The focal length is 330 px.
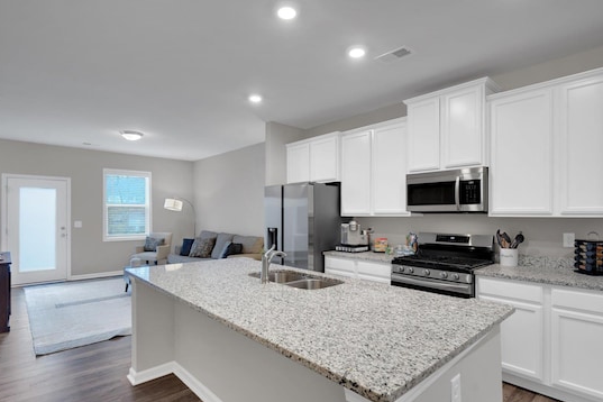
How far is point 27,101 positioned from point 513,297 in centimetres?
514

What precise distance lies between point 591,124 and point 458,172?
906 mm

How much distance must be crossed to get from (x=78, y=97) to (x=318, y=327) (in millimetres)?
3756

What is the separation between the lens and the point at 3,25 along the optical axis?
225cm

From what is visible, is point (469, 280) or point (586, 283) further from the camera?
point (469, 280)

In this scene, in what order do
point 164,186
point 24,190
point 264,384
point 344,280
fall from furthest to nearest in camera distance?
point 164,186
point 24,190
point 344,280
point 264,384

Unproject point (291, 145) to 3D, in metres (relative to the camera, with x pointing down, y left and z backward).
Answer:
(-0.75, 0.14, -4.59)

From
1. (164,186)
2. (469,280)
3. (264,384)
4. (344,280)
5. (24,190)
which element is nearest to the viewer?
(264,384)

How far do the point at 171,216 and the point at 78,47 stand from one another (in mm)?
5293

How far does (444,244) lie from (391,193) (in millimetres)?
731

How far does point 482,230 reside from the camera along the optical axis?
123 inches

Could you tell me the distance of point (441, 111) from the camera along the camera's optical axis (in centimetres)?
305

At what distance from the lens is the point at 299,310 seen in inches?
58.7

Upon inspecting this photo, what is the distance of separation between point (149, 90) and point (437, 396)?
354 centimetres

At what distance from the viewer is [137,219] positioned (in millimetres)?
7099

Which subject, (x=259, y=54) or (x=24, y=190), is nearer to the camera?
(x=259, y=54)

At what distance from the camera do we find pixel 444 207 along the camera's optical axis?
3053 millimetres

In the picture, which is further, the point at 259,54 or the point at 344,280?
the point at 259,54

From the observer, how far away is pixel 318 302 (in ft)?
5.29

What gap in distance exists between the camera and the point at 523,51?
262 cm

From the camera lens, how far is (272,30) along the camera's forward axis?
2.33 metres

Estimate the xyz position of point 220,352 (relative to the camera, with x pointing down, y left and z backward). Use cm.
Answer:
(97, 52, -211)

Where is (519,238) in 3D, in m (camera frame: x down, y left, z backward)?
(0.32, -1.84, -2.84)
